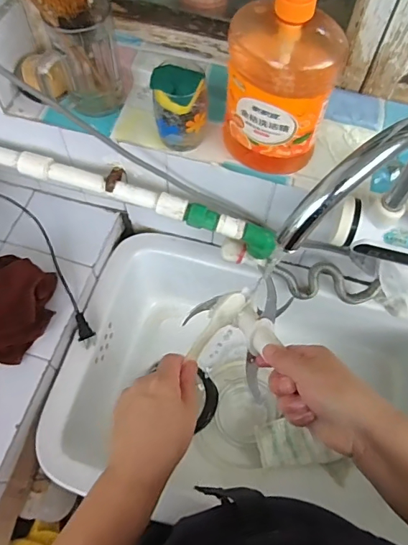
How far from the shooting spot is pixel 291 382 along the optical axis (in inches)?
15.90

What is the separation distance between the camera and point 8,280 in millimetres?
633

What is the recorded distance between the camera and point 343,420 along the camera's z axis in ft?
1.21

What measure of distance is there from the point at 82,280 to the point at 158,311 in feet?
0.75

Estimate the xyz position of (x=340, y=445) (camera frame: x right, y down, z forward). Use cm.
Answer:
(11.3, 14.0, 37.7)

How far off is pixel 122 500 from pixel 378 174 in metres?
0.47

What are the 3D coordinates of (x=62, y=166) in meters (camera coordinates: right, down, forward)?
(-0.197, -0.152, 0.634)

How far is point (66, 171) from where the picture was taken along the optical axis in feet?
2.08

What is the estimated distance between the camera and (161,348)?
2.967ft

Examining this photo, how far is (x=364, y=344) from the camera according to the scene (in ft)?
2.97

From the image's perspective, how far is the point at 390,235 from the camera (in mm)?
519

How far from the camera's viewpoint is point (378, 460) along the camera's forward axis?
356mm

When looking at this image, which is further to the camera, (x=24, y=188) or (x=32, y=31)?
(x=24, y=188)

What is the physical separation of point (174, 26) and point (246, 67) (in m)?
0.22

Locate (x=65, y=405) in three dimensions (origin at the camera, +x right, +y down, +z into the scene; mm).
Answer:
(-193, 184, 662)

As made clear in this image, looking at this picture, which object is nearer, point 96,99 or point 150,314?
point 96,99

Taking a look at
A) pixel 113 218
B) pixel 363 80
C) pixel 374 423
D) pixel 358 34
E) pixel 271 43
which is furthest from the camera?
pixel 113 218

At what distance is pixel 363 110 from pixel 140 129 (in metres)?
0.30

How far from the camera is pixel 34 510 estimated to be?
92.5 centimetres

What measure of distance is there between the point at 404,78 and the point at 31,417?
678 millimetres

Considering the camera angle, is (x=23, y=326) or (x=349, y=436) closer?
(x=349, y=436)

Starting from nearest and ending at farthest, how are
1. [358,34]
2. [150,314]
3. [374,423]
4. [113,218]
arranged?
[374,423], [358,34], [113,218], [150,314]

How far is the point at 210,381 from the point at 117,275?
0.825 ft
